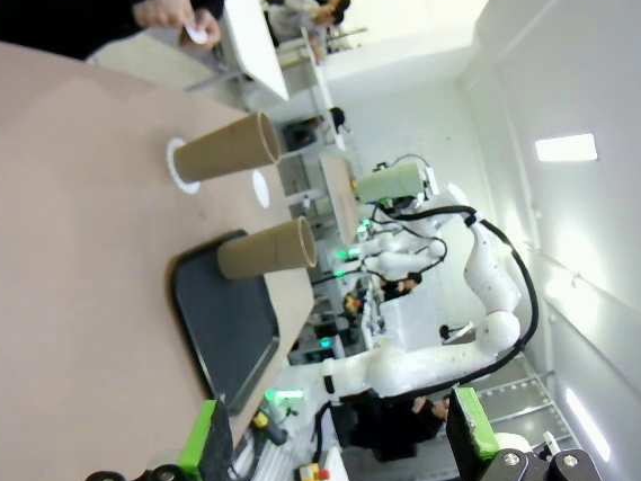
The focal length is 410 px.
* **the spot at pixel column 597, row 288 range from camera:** 2.66 m
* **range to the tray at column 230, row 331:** 0.68 m
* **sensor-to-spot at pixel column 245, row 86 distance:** 3.84 m
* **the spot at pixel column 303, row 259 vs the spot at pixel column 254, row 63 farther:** the spot at pixel column 254, row 63
